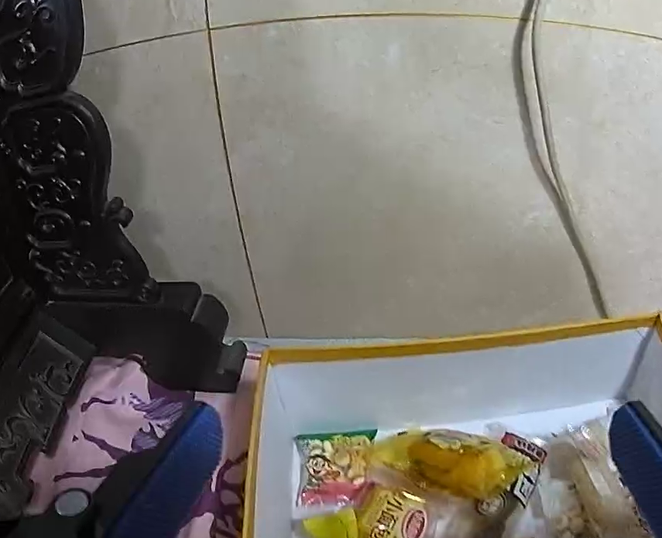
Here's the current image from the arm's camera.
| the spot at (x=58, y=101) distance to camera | 0.300 m |
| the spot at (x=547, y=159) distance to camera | 0.371 m |
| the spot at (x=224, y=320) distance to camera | 0.440 m |
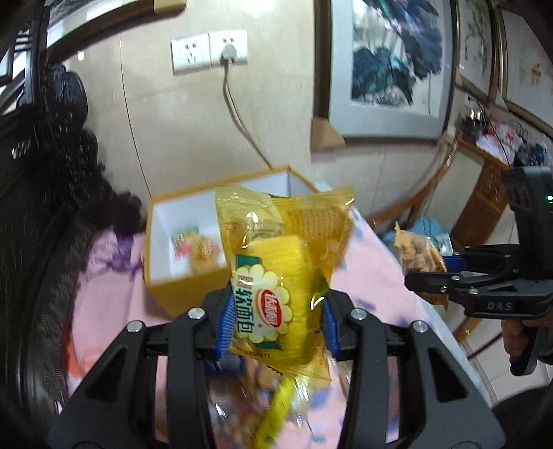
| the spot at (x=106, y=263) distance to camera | 0.388 m |
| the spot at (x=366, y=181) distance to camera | 0.742 m |
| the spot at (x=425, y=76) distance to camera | 0.490 m |
